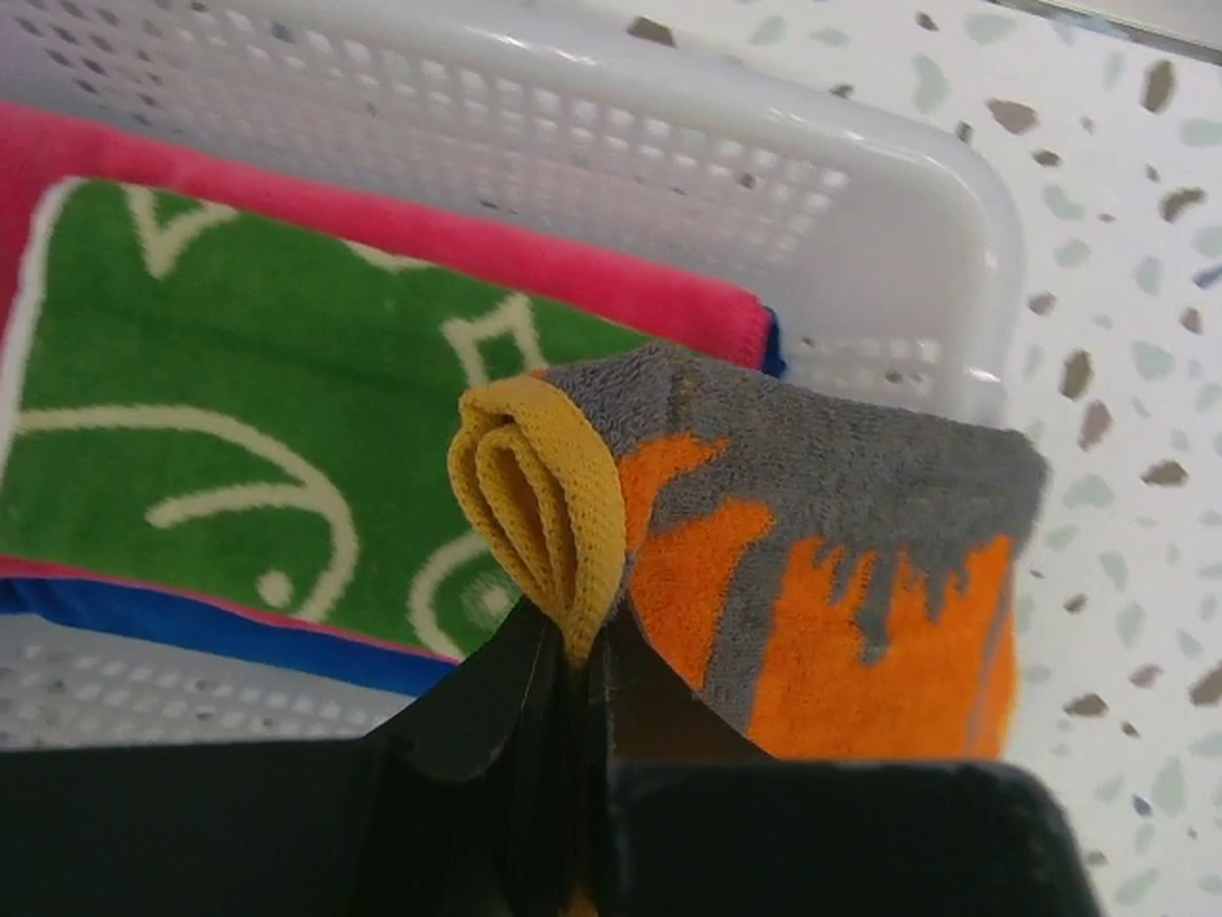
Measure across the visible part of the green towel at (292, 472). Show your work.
Actual size ~ 12.4 cm
Edges: (261, 610), (346, 244)
Apparent size = sqrt((346 - 261)**2 + (610 - 244)**2) = 376 px
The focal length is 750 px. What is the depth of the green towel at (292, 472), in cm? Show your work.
Distance = focal length * actual size / apparent size = 750 * 12.4 / 376 = 24.7 cm
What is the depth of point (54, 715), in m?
0.307
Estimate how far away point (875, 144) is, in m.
0.194
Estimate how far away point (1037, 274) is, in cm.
30.5
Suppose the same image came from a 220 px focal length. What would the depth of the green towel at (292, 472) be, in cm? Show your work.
Distance = focal length * actual size / apparent size = 220 * 12.4 / 376 = 7.3 cm
